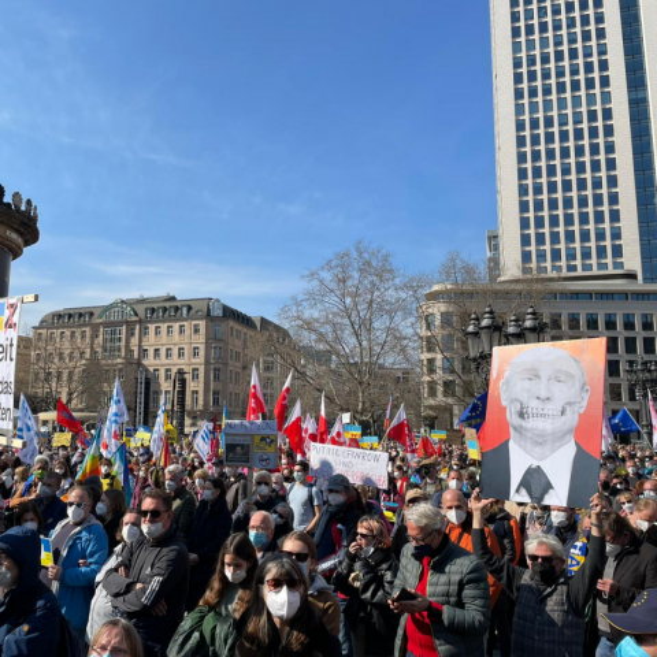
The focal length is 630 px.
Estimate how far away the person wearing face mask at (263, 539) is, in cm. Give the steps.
Edge pixels: (257, 510), (260, 562)
Physical size ≈ 39.5 cm
Apparent size = √((260 − 257)² + (562 − 510)²) = 52 px
Depth = focal length × physical size / apparent size = 630 × 39.5 / 52 = 478.6 cm
